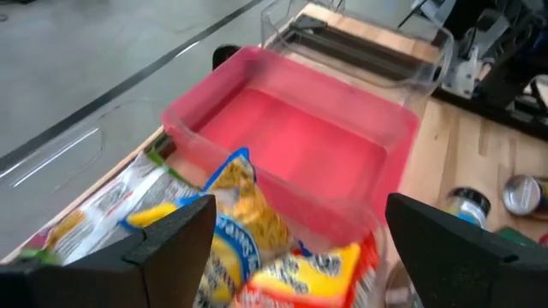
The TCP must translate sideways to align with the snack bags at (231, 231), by 4.4 cm to the left.
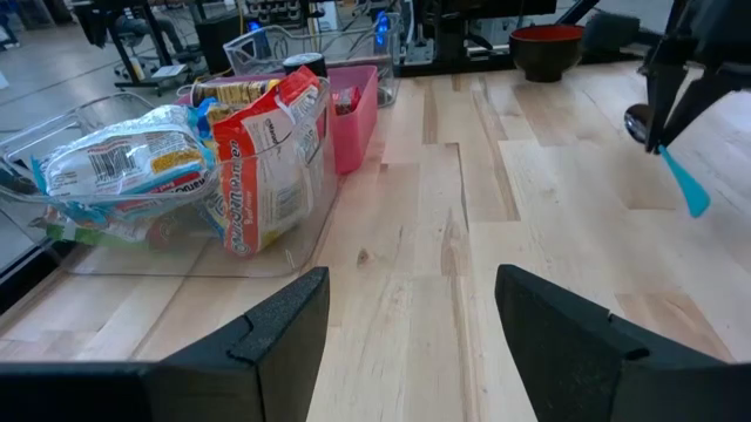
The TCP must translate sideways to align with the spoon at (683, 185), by 23.5 cm to the right.
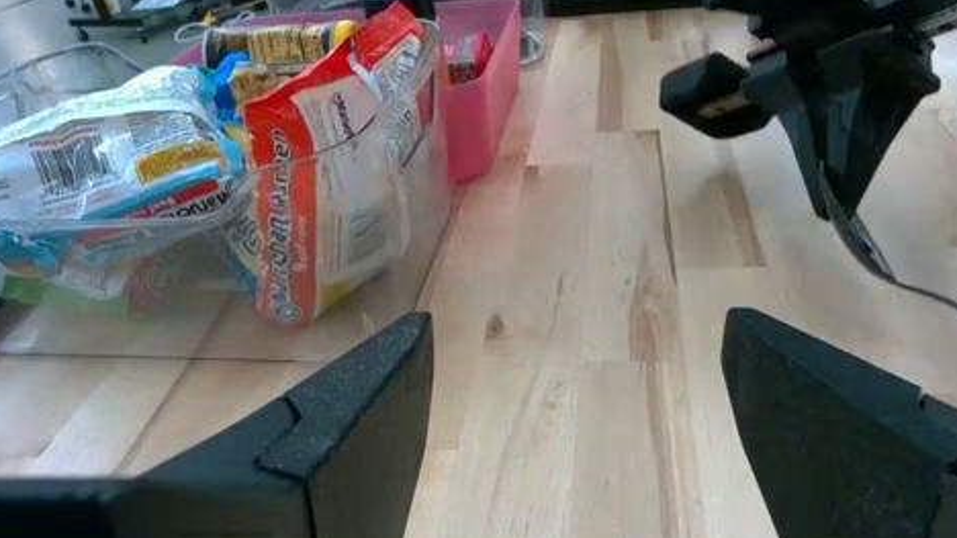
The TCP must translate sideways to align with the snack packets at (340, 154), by 8.1 cm to the left.
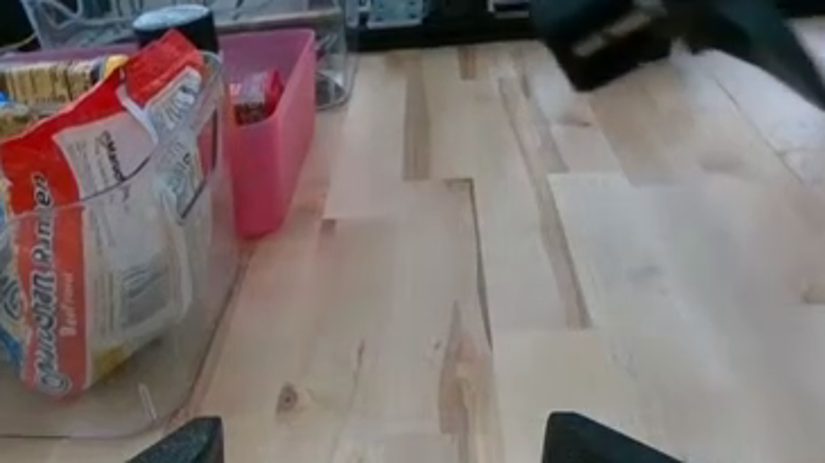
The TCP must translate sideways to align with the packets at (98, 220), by 8.7 cm to the left.
